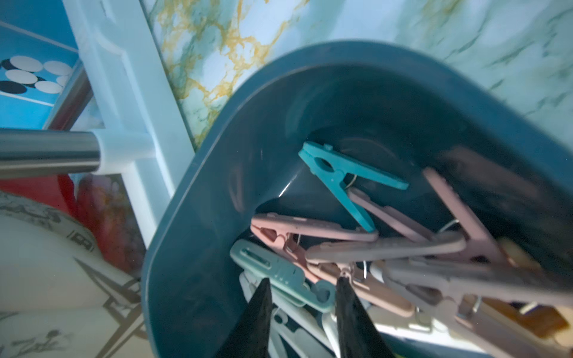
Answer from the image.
- depth reading for the teal clothespin at (338, 180): 4.1 inches
- the teal clothespin at (338, 180) to point (193, 262) straight line: 3.4 inches
- range to point (514, 264): 3.0 inches
- point (113, 315) depth: 4.6 inches
- the mint clothespin at (276, 271) distance to camera: 4.5 inches
- the dark blue bin at (192, 217) camera range: 3.5 inches
- depth of point (181, 94): 6.2 inches
